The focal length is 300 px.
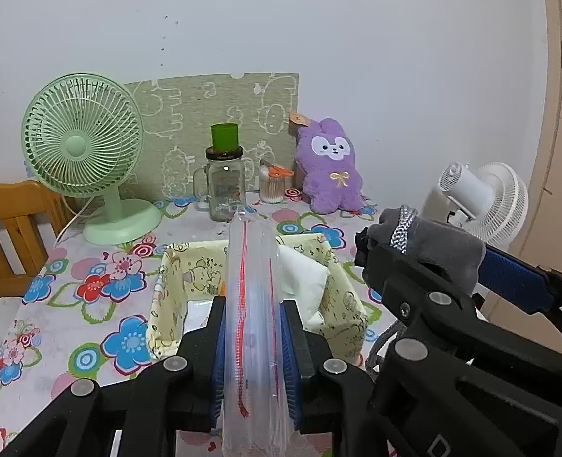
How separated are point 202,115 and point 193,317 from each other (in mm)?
453

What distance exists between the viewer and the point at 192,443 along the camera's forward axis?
0.228m

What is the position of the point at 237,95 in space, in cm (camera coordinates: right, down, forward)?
(-9.2, -29.4, 62.2)

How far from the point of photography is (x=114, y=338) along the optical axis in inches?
12.98

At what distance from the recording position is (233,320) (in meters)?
0.103

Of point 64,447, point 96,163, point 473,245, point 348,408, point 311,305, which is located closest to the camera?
point 64,447

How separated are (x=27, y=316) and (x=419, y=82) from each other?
3.297ft

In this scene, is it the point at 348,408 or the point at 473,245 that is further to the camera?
the point at 473,245

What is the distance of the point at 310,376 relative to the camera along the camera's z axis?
0.244 ft

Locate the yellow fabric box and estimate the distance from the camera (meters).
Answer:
(342, 303), 0.299 meters

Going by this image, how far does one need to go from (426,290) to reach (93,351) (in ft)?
1.239

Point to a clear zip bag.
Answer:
[253, 328]

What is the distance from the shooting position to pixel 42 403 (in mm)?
222

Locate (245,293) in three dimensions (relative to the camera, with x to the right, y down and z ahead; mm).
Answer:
(-13, 24, 110)

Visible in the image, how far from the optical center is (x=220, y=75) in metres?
0.591

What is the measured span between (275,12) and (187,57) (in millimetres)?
217

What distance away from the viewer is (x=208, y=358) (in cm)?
8.1

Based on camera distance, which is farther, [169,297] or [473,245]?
[169,297]

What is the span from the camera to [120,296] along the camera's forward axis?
394 millimetres
